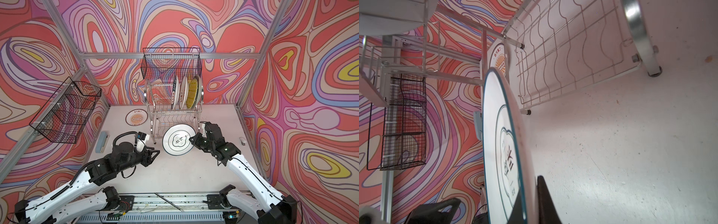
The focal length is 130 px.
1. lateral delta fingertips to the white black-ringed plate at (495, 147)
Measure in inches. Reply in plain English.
For the white black-ringed plate at (495, 147): 2.1 inches to the left.
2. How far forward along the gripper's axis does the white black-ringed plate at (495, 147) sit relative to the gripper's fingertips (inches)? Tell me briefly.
Roughly 3.5 inches ahead of the tips.
